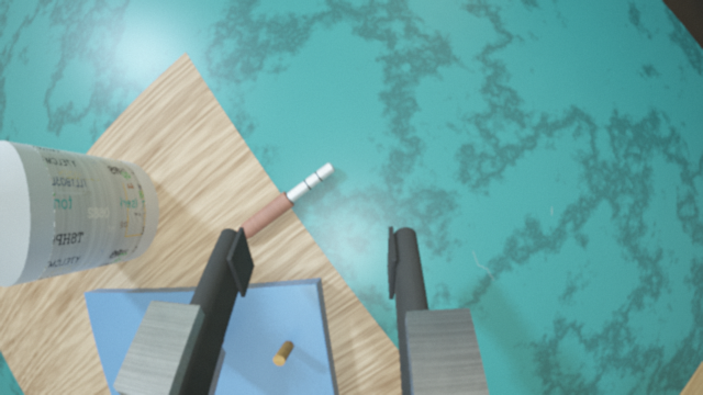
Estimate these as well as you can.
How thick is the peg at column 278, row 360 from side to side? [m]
0.006

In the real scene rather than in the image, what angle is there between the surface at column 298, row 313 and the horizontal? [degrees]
0

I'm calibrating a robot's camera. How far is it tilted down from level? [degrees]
86

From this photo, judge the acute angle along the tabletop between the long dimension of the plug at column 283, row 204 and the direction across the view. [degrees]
36

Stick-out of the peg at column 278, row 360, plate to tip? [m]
0.020

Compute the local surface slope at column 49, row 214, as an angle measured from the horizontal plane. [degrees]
90

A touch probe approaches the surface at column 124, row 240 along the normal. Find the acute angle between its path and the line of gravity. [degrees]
90

